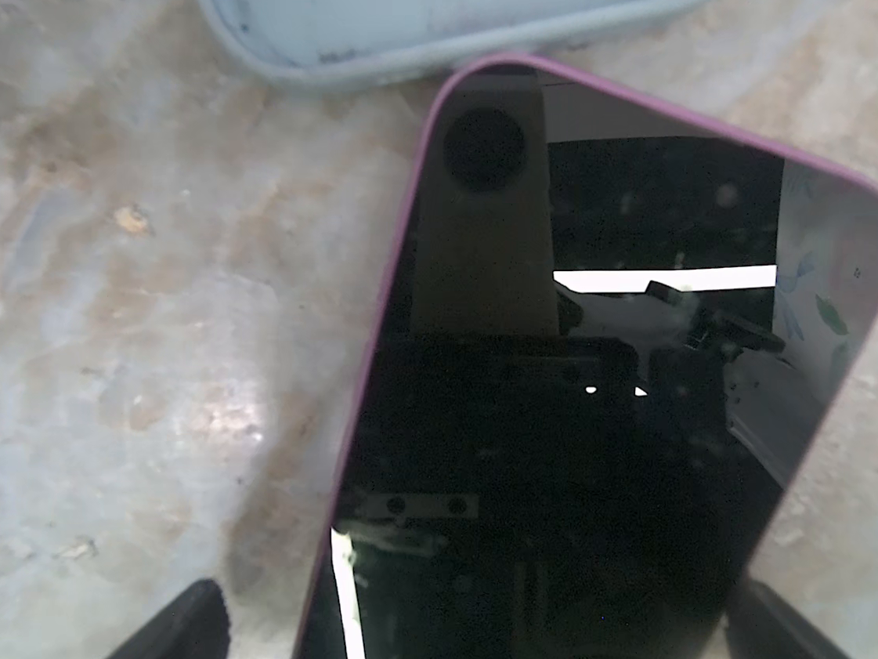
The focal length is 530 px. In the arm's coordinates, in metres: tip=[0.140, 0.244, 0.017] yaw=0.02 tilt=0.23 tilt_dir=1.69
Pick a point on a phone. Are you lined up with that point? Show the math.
Phone: at (640, 275)
Where the gripper would land: (472, 602)
Gap right in the picture: about 0.027 m
Gap up in the picture: about 0.056 m
Picture right, in the arm's axes = (cos(yaw), sin(yaw)) = (cos(0.02), sin(0.02)) = (1.000, 0.020)
Picture up, in the arm's axes = (-sin(yaw), cos(yaw)) = (-0.020, 1.000)
Move = gap right * picture right + gap up * picture up = 0.027 * (1.000, 0.020) + 0.056 * (-0.020, 1.000) = (0.026, 0.057) m
Goal = tip + move = (0.140, 0.244) + (0.026, 0.057) = (0.166, 0.301) m
Distance to move = sqrt(0.026^2 + 0.057^2) = 0.063 m
Lined up (within 0.02 m)? 0.063 >= 0.02, so no
